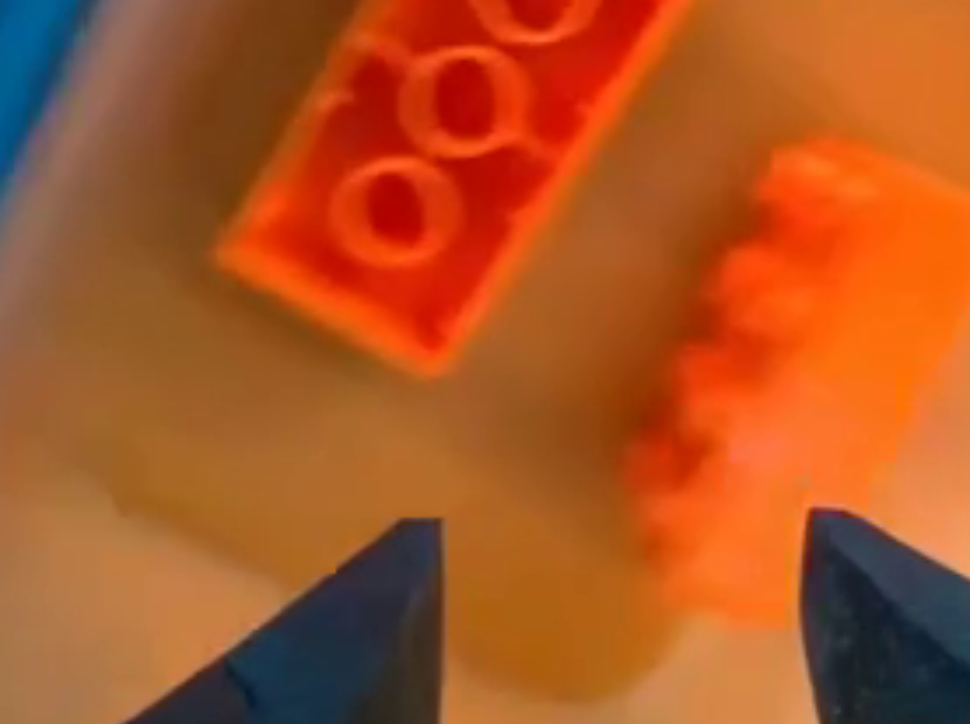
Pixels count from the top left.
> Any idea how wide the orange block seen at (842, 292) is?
approx. 1.3 inches
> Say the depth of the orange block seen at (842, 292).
approx. 6.2 inches
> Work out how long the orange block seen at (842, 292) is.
approx. 2.8 inches
